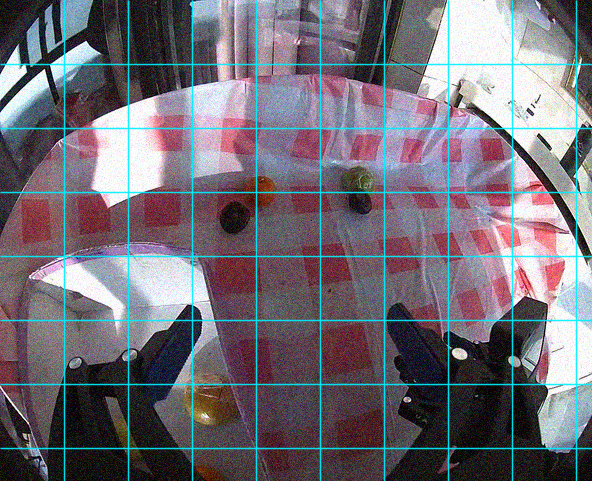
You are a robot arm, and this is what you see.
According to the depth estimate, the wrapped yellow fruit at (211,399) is 16.9 centimetres from the camera.
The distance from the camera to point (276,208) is 33.1 centimetres.
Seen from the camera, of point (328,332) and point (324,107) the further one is point (324,107).
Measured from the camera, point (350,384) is 21.4 centimetres away.
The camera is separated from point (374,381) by 21.6 centimetres.
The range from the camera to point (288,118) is 28.8 centimetres.
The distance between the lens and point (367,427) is 18.6 centimetres.
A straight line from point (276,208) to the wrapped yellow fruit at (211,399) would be 26.2 centimetres long.
